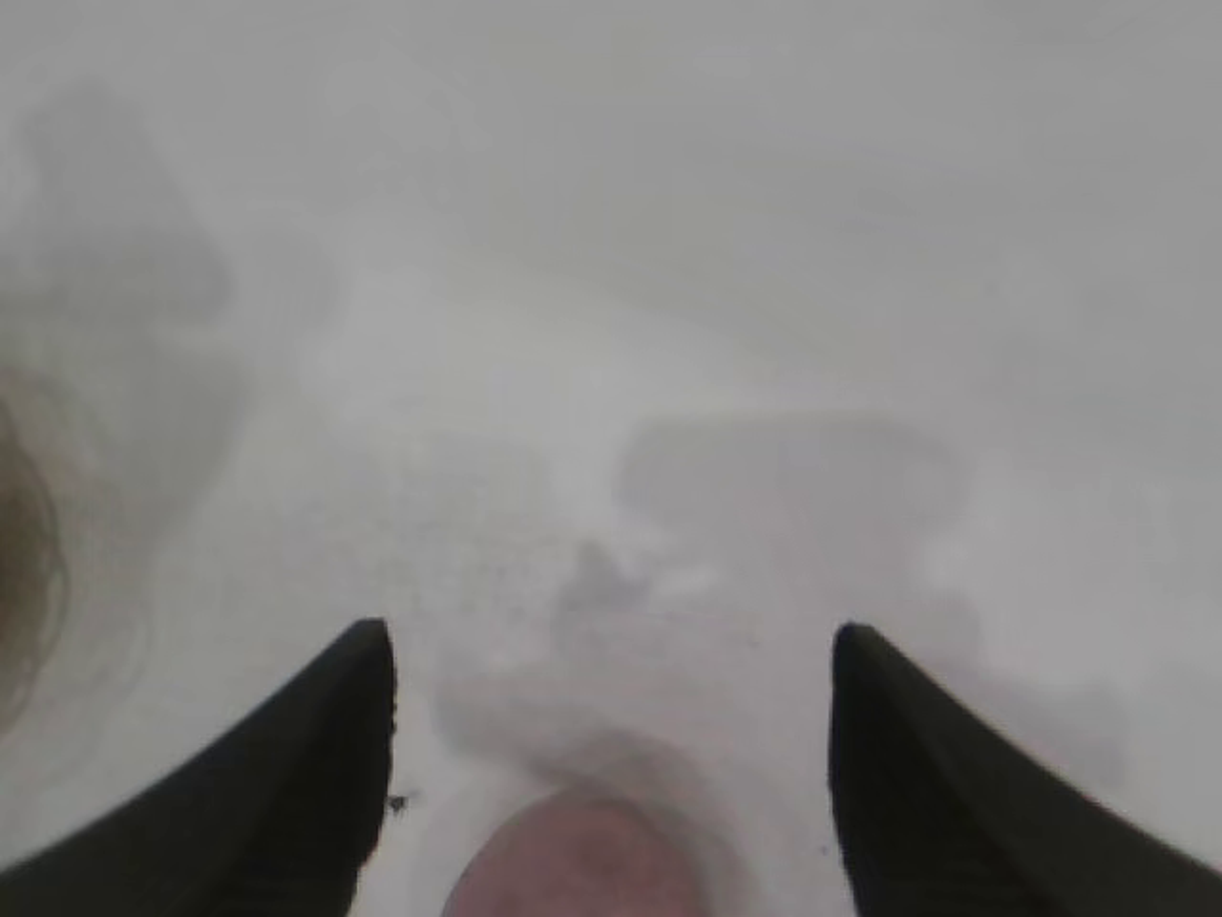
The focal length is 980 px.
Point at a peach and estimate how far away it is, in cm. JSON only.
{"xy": [585, 866], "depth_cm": 20.5}
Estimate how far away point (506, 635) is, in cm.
24.8
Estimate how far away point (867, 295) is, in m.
0.243
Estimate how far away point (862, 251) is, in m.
0.244
